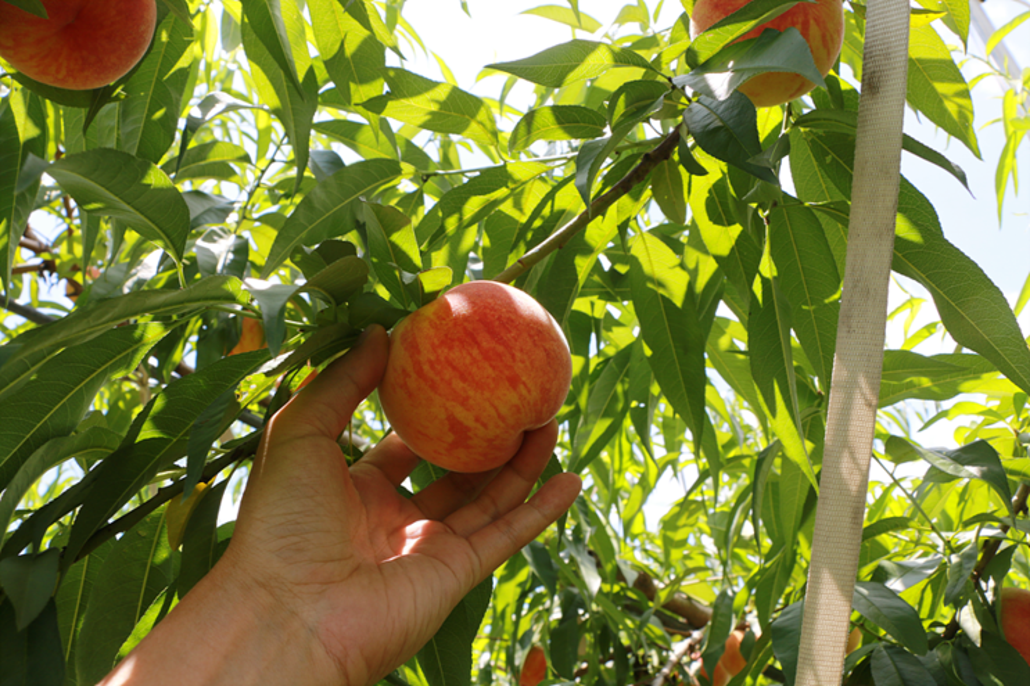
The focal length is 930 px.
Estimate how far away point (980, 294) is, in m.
0.39
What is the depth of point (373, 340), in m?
0.39
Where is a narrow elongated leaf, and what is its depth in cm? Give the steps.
Pixel: (155, 442)
Opposite edges: (64, 561), (255, 351)
Span in the image = sqrt((255 - 64)^2 + (561 - 351)^2) = 284 px
Real span ≈ 11.7 cm
Distance from the camera = focal length * real span / span in the image = 930 * 11.7 / 284 = 38.3 cm
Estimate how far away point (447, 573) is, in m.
0.42
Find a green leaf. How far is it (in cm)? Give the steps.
Pixel: (668, 327)
Opposite edges: (643, 233), (699, 444)
Span in the image = sqrt((699 - 643)^2 + (444 - 233)^2) = 218 px
Real span ≈ 11.4 cm
Distance from the camera = focal length * real span / span in the image = 930 * 11.4 / 218 = 48.6 cm
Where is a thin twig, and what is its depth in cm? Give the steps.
Pixel: (167, 496)
Opposite edges: (75, 557), (259, 438)
Span in the image = sqrt((259 - 75)^2 + (557 - 438)^2) = 219 px
Real span ≈ 9.3 cm
Distance from the camera = focal length * real span / span in the image = 930 * 9.3 / 219 = 39.5 cm
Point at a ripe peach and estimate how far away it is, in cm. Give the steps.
Pixel: (474, 376)
Opposite edges: (404, 441), (545, 309)
Span in the image = sqrt((545 - 404)^2 + (441 - 309)^2) = 193 px
Real span ≈ 8.0 cm
Distance from the camera = focal length * real span / span in the image = 930 * 8.0 / 193 = 38.5 cm
